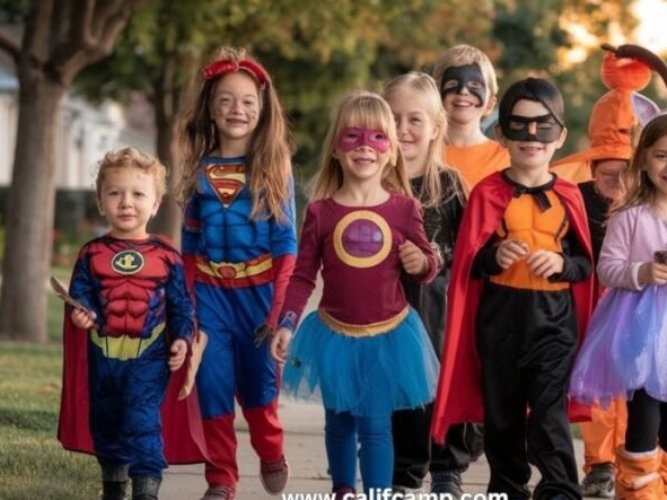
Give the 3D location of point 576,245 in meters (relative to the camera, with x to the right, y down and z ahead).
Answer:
(0.88, -0.02, 6.32)

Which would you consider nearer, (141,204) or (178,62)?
(141,204)

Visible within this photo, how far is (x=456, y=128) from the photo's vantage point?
24.4 feet

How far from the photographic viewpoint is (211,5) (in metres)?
18.7

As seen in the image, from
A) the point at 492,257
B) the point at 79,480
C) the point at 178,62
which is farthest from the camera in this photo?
the point at 178,62

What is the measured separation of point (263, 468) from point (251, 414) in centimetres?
24

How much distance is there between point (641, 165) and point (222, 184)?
161 centimetres

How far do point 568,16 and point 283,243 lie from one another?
53.0 feet

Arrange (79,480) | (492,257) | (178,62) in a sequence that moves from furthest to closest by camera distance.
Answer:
(178,62), (79,480), (492,257)

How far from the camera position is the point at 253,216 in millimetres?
6703

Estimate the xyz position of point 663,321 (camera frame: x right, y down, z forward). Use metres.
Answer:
(1.16, 0.25, 6.11)

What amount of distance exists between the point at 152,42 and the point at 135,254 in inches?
620

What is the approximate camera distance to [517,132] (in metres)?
6.28

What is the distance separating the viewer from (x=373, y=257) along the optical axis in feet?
20.6

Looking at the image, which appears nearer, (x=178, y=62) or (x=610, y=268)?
(x=610, y=268)

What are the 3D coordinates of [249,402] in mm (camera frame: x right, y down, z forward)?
(-327, 597, 6847)

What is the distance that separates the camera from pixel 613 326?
617 cm

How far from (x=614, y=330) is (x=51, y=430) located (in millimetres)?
3829

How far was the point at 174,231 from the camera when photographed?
26085 mm

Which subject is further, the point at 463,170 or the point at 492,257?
the point at 463,170

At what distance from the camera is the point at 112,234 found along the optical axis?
256 inches

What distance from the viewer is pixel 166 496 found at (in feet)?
23.5

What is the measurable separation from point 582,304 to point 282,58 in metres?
20.6
